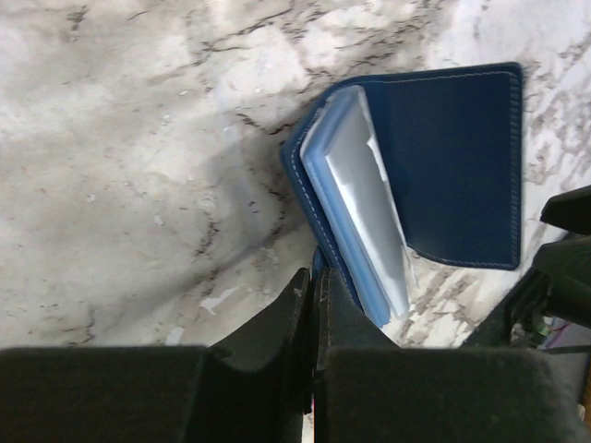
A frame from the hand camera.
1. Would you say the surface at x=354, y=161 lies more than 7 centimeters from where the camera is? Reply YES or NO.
YES
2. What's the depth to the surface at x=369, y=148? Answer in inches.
around 7.0 inches
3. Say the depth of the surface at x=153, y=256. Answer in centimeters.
around 15.5 centimeters
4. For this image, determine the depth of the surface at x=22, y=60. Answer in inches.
around 4.7 inches
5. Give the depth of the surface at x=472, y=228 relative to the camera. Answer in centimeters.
around 18.6 centimeters
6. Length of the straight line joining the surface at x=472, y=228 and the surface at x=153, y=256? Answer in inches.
around 5.6 inches
